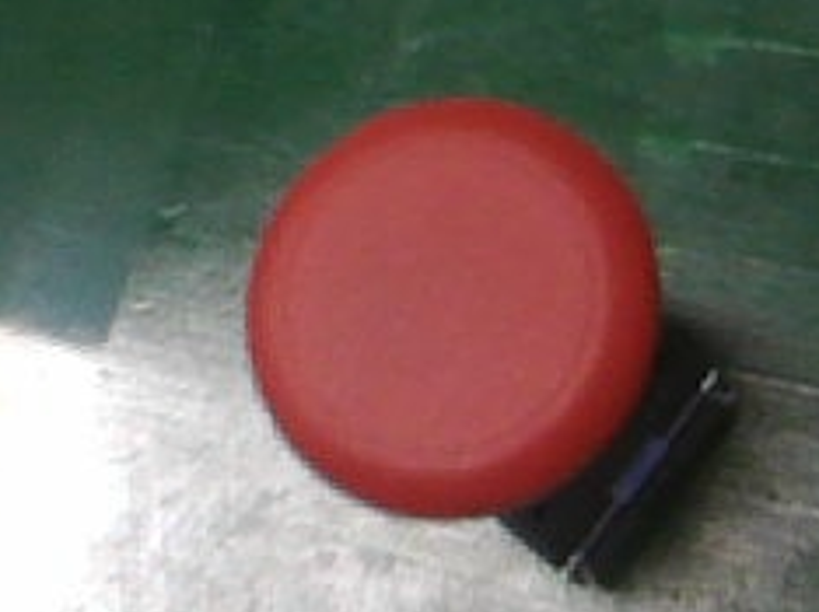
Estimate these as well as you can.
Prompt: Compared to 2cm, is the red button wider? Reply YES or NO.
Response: YES.

